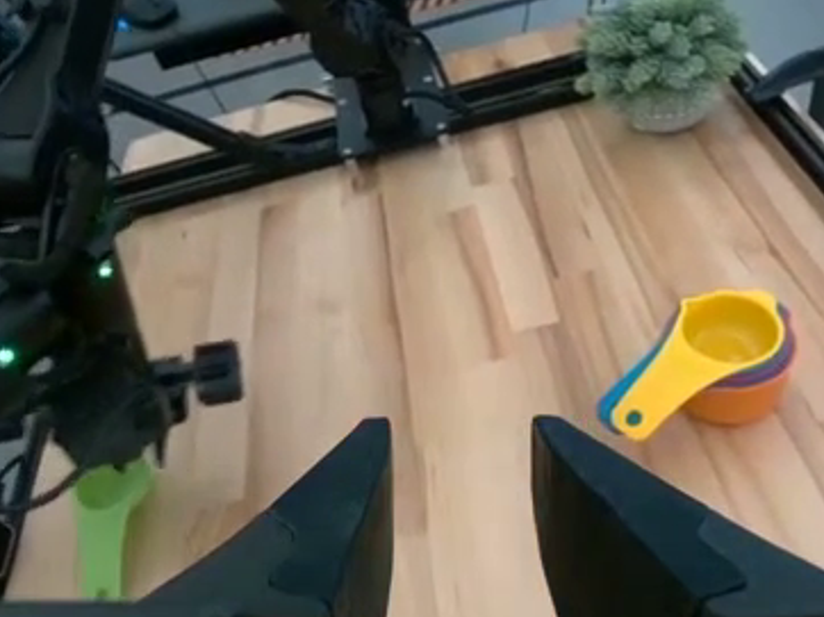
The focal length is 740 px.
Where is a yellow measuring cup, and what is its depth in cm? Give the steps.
Location: (720, 340)
Opposite edges: (600, 409), (774, 302)
Size in pixels = sqrt((774 - 600)^2 + (409 - 302)^2) = 204 px
Physical size: about 13.9 cm
Distance = focal length * physical size / size in pixels = 740 * 13.9 / 204 = 50.4 cm
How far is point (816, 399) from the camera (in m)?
0.516
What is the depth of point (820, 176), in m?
0.648
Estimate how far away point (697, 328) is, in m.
0.511
